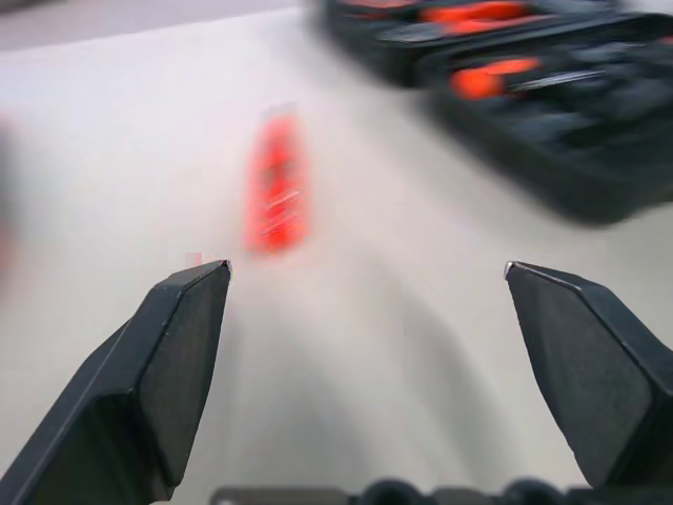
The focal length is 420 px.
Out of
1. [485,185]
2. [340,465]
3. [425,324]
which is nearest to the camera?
[340,465]

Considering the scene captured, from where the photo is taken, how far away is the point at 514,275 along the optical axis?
0.100m

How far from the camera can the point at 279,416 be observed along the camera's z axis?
109mm

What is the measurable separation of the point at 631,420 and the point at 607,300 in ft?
0.067

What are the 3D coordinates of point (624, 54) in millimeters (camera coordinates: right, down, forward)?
(177, -123, 251)

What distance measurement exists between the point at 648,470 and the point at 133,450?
77 mm

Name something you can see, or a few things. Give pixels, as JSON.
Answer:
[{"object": "tester screwdriver", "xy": [276, 185]}]

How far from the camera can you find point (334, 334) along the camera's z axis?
0.423ft

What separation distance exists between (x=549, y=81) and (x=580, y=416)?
0.678 ft

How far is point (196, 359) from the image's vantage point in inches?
3.11

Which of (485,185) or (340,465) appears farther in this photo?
(485,185)

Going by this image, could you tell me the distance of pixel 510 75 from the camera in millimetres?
225

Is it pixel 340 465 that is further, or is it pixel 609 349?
pixel 340 465

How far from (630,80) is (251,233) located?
0.223 m

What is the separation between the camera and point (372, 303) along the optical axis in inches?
5.43

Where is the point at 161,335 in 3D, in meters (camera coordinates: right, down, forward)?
(-0.027, 0.013, 0.065)

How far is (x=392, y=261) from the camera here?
0.150m

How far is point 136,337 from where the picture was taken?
0.211 feet
